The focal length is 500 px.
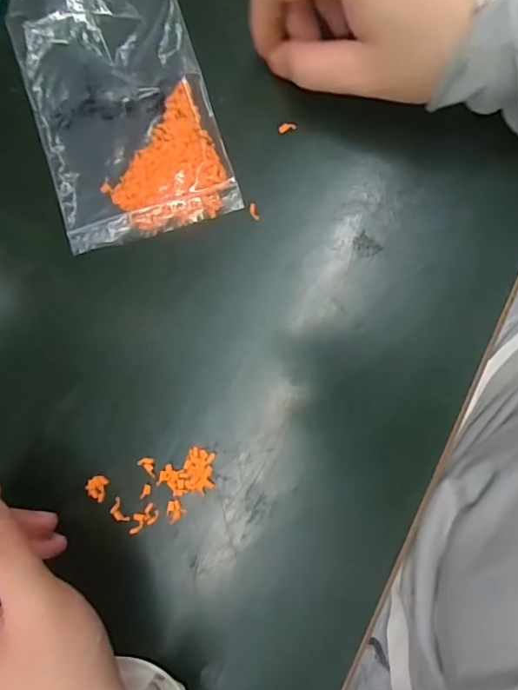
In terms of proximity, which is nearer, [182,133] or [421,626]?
[182,133]

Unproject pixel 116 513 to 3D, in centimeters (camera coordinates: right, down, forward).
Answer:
(-8.1, 9.6, 28.7)

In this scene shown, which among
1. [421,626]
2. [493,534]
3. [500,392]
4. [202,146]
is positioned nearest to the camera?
[202,146]

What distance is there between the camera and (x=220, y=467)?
42.2 cm

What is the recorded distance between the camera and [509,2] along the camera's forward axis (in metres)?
0.195

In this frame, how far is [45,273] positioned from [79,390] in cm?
7.4

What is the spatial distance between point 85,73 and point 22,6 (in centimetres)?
4.9

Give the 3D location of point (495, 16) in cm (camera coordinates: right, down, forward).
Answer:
(9.3, -12.9, 19.7)

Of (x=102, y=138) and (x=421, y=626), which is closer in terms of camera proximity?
(x=102, y=138)

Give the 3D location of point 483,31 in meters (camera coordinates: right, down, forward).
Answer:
(0.090, -0.125, 0.201)

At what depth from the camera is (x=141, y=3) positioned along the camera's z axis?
0.941 ft

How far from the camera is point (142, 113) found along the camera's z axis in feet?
0.938

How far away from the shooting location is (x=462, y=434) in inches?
16.00

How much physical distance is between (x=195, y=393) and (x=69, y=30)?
0.256m

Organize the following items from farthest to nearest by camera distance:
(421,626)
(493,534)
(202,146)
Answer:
(421,626), (493,534), (202,146)

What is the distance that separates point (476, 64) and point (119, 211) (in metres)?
0.191

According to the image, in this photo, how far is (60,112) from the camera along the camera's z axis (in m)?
0.289

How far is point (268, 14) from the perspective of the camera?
0.246 m

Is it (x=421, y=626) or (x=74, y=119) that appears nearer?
(x=74, y=119)

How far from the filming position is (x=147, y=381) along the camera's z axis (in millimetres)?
374

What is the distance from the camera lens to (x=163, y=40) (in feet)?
0.919

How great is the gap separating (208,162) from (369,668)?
43.1 cm

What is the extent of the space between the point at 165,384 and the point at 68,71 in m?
0.214
